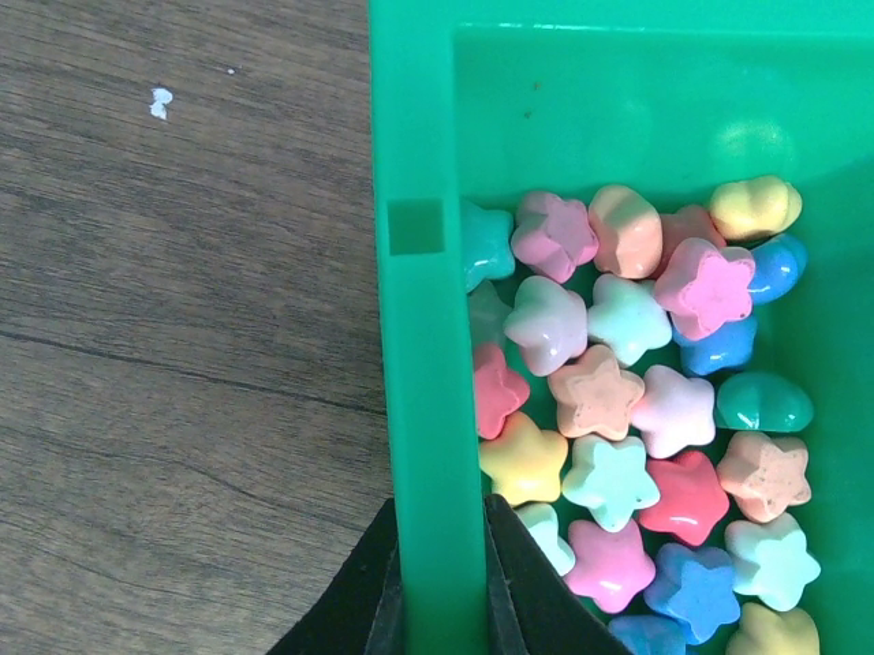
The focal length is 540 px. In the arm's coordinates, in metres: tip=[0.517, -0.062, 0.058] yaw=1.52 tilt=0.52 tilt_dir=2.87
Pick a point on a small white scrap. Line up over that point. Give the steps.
Small white scrap: pixel (161, 96)
Where the gripper would land: (445, 526)
Error right in the image: about -0.068 m
Error up in the image: about 0.101 m
Image right, in the arm's axes = (cos(yaw), sin(yaw)) = (cos(1.52), sin(1.52)) = (0.051, 0.999)
Image up, in the arm's axes = (-sin(yaw), cos(yaw)) = (-0.999, 0.051)
Move = error right * image right + error up * image up = -0.068 * (0.051, 0.999) + 0.101 * (-0.999, 0.051) = (-0.104, -0.063) m
New position = tip + move = (0.517, -0.062) + (-0.104, -0.063) = (0.413, -0.125) m
Distance to move = sqrt((-0.104)^2 + (-0.063)^2) = 0.122 m
Lined up before moving (within 0.02 m)? 0.122 >= 0.02, so no
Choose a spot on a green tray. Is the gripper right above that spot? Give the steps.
Green tray: pixel (672, 98)
Where the gripper would land: (445, 526)
Error right in the image: about 0.043 m
Error up in the image: about 0.078 m
Image right, in the arm's axes = (cos(yaw), sin(yaw)) = (cos(1.52), sin(1.52)) = (0.051, 0.999)
Image up, in the arm's axes = (-sin(yaw), cos(yaw)) = (-0.999, 0.051)
Move = error right * image right + error up * image up = 0.043 * (0.051, 0.999) + 0.078 * (-0.999, 0.051) = (-0.076, 0.047) m
New position = tip + move = (0.517, -0.062) + (-0.076, 0.047) = (0.441, -0.015) m
Distance to move = sqrt((-0.076)^2 + 0.047^2) = 0.089 m
Lined up (within 0.02 m)? 0.089 >= 0.02, so no
